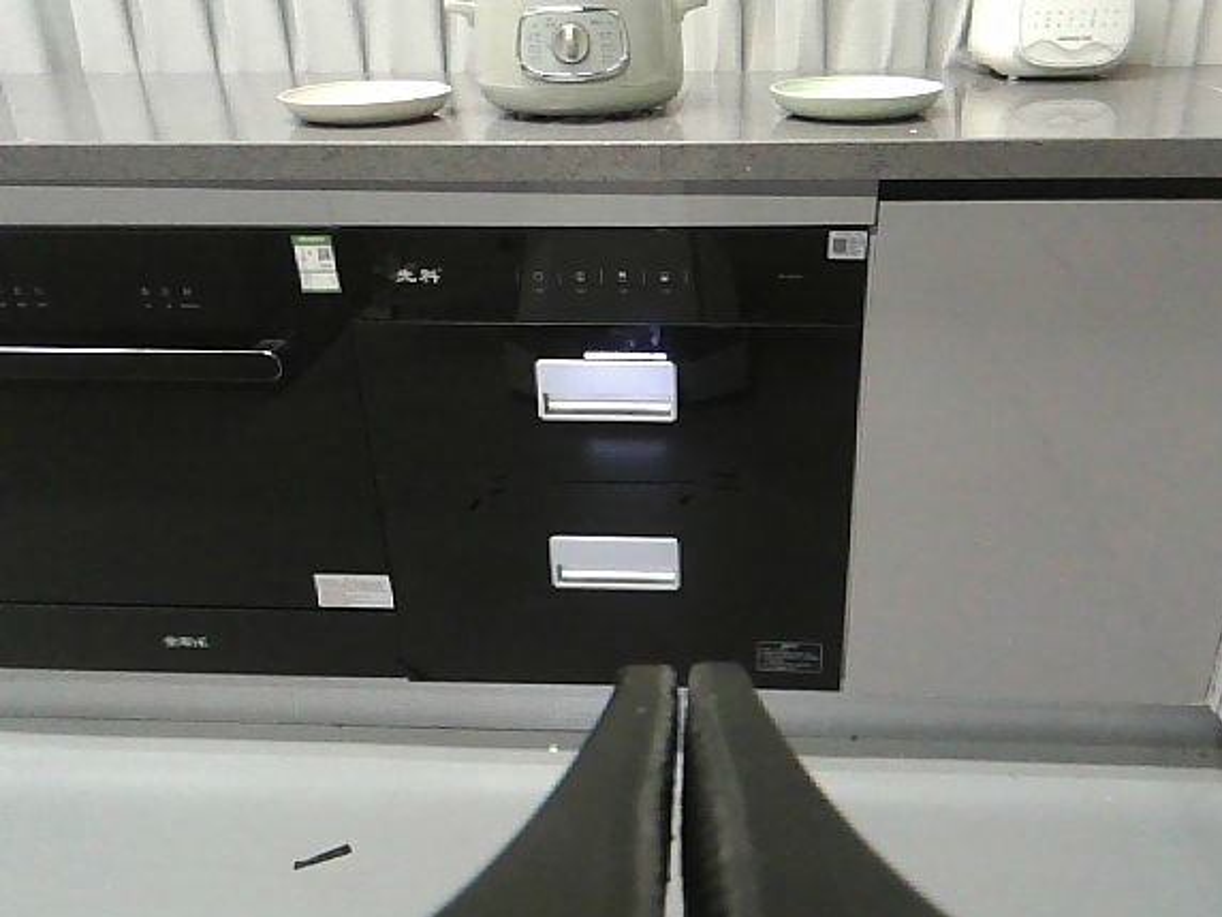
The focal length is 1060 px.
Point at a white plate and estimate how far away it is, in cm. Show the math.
Position in the image: (909, 101)
Edge pixels: (774, 97), (936, 97)
Size in the image = 936 - 774 = 162 px
Actual size ≈ 17.7 cm
Distance = focal length * actual size / size in the image = 1060 * 17.7 / 162 = 115.8 cm
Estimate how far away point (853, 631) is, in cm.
136.6
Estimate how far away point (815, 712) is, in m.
1.435
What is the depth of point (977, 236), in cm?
111.5
